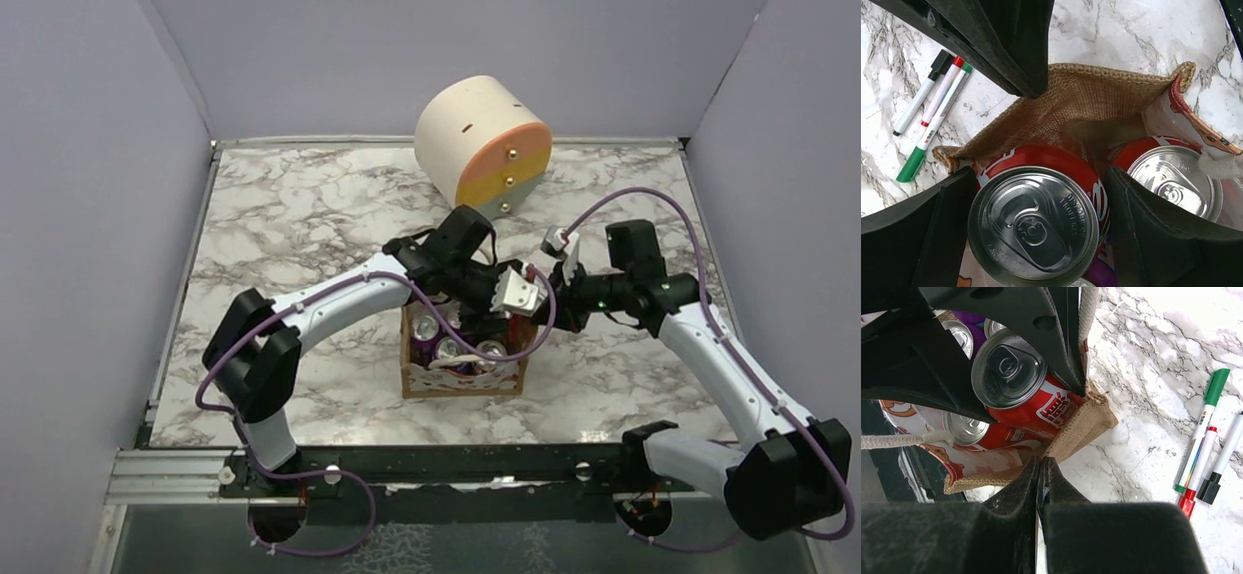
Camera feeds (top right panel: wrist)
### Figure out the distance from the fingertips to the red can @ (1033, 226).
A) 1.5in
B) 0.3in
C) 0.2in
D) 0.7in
A) 1.5in

